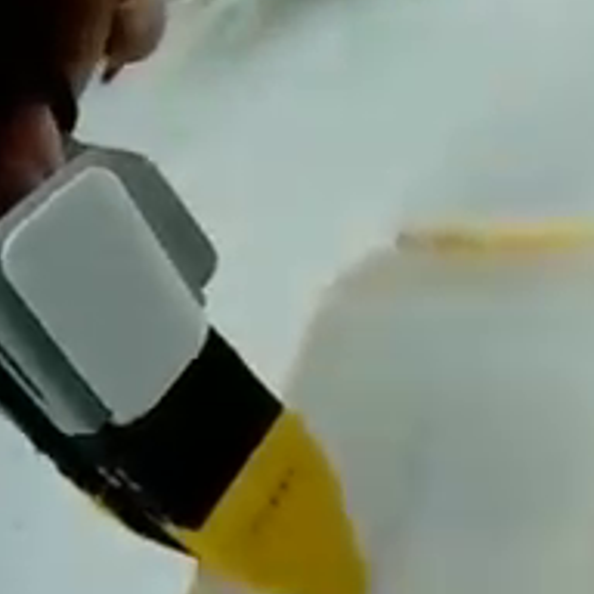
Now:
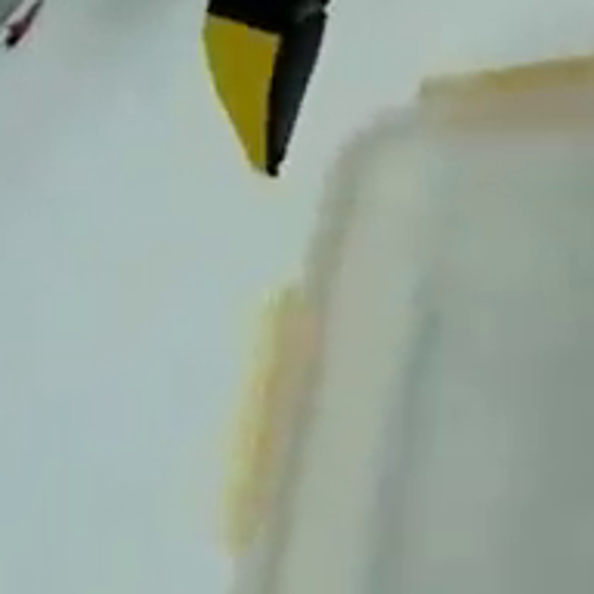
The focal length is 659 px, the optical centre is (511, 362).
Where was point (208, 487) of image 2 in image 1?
hidden
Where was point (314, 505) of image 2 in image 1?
hidden
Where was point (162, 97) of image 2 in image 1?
[229, 165]
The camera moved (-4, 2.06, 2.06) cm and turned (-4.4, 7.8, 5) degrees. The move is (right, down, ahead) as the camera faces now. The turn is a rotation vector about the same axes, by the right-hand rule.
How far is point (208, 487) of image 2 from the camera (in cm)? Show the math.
Match in image 1: hidden, so can't triangulate
Depth by eye ≈ 21.7 cm
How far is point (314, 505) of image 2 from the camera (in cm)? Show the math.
Match in image 1: hidden, so can't triangulate
Depth by eye ≈ 20.3 cm
